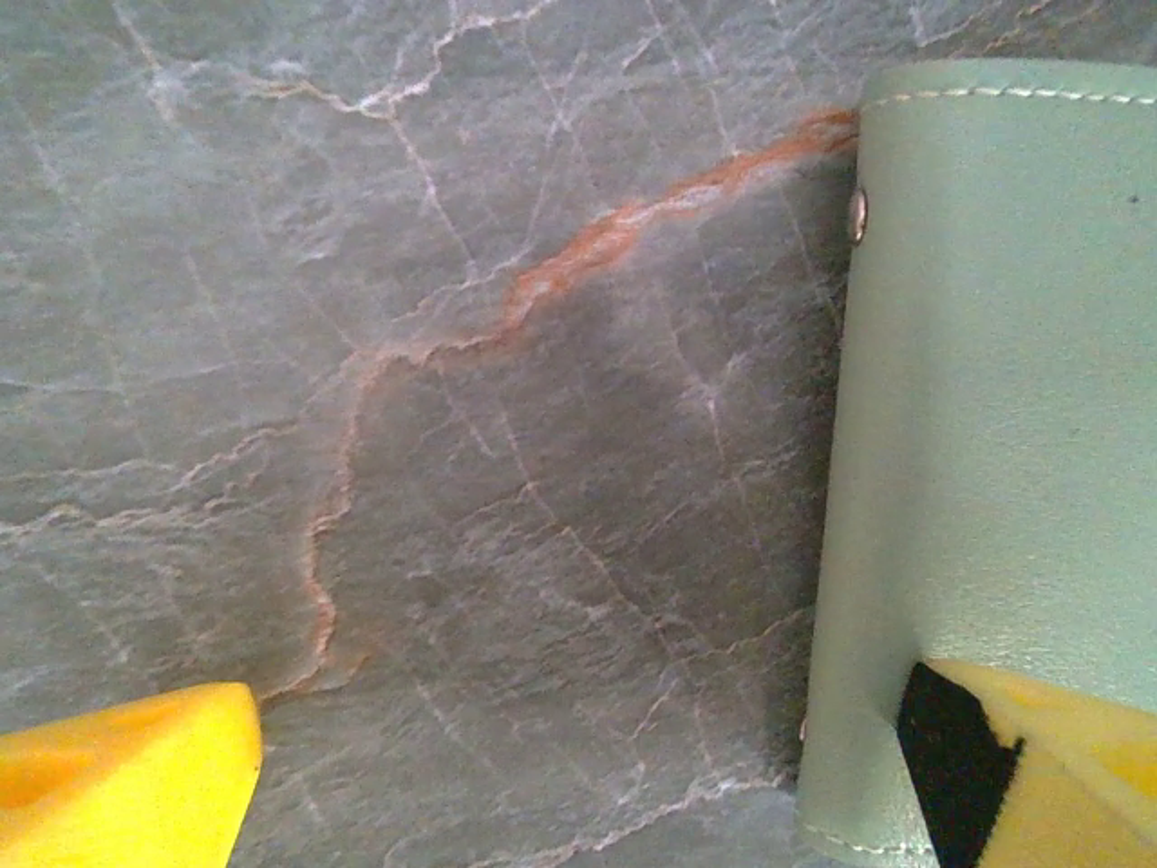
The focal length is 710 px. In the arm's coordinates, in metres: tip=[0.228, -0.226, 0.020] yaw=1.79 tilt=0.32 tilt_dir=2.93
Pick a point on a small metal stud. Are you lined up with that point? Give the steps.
Small metal stud: pixel (857, 208)
Where the gripper would land: (569, 660)
Offset right in the image ≈ 0.035 m
Offset up in the image ≈ 0.062 m
Image right, in the arm's axes = (cos(yaw), sin(yaw)) = (cos(1.79), sin(1.79)) = (-0.217, 0.976)
Image up, in the arm's axes = (-sin(yaw), cos(yaw)) = (-0.976, -0.217)
Move = offset right × image right + offset up × image up = 0.035 × (-0.217, 0.976) + 0.062 × (-0.976, -0.217) = (-0.068, 0.021) m
Goal = tip + move = (0.228, -0.226) + (-0.068, 0.021) = (0.160, -0.205) m
Length of the move = √((-0.068)² + 0.021²) = 0.071 m
Lined up (within 0.02 m)? 0.071 ≥ 0.02, so no
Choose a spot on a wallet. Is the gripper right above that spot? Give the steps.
Wallet: pixel (989, 532)
Where the gripper would land: (569, 660)
Offset right in the image ≈ 0.051 m
Offset up in the image ≈ 0.022 m
Image right, in the arm's axes = (cos(yaw), sin(yaw)) = (cos(1.79), sin(1.79)) = (-0.217, 0.976)
Image up, in the arm's axes = (-sin(yaw), cos(yaw)) = (-0.976, -0.217)
Move = offset right × image right + offset up × image up = 0.051 × (-0.217, 0.976) + 0.022 × (-0.976, -0.217) = (-0.033, 0.045) m
Goal = tip + move = (0.228, -0.226) + (-0.033, 0.045) = (0.195, -0.181) m
Length of the move = √((-0.033)² + 0.045²) = 0.056 m
Lined up (within 0.02 m)? 0.056 ≥ 0.02, so no
